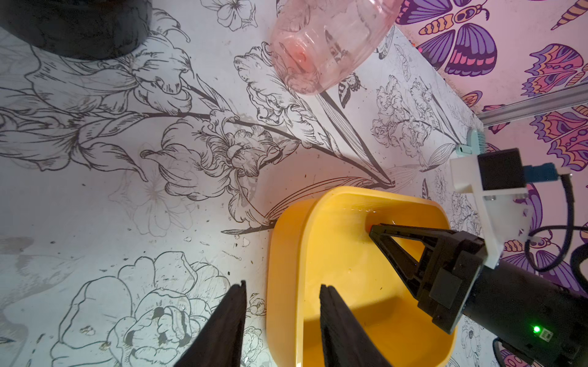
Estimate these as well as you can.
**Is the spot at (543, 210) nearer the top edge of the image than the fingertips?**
Yes.

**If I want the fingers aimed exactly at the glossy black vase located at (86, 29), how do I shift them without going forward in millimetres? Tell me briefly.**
About 112 millimetres to the left and 107 millimetres up.

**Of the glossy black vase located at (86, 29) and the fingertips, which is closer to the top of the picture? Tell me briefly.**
The glossy black vase located at (86, 29) is closer to the top edge than the fingertips.

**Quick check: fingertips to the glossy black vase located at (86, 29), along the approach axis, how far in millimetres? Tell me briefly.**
78 millimetres.

